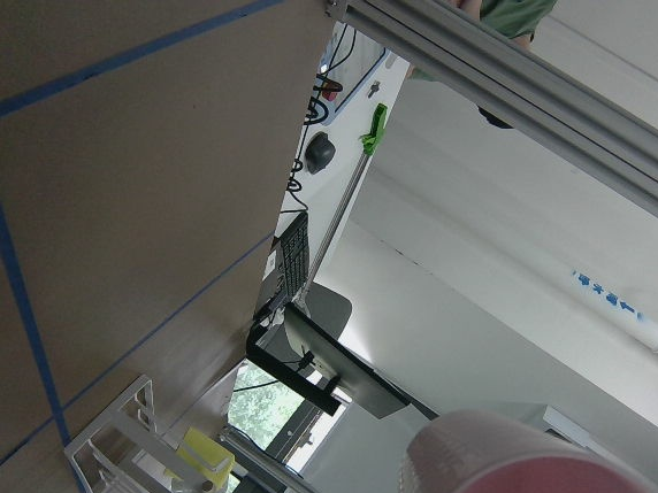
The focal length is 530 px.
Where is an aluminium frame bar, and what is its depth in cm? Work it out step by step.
Position in the image: (558, 112)
Edges: (529, 136), (566, 76)
Span in pixels = √((566 − 529)² + (136 − 76)²) = 70 px
Physical span ≈ 6.3 cm
Distance = focal length × physical span / span in pixels = 530 × 6.3 / 70 = 47.7 cm
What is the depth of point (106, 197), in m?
0.435
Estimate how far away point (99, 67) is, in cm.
34.9
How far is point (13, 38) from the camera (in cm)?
28.6
